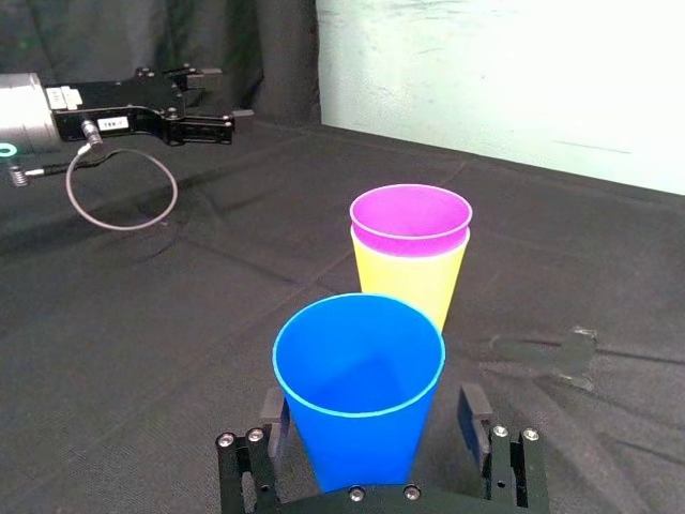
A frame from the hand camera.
What's the depth to the blue cup located at 359,392?
[A] 4.6 inches [B] 8.3 inches [C] 2.5 inches
[B] 8.3 inches
Camera distance of the yellow-green cup located at 407,284?
[A] 8.4 inches [B] 13.2 inches [C] 5.4 inches
[A] 8.4 inches
Estimate the distance from the camera to the purple cup located at 409,218.
[A] 10.1 inches [B] 4.9 inches
[A] 10.1 inches
Which is nearer in depth, pixel 304,417 or pixel 260,217?
[A] pixel 260,217 [B] pixel 304,417
[B] pixel 304,417
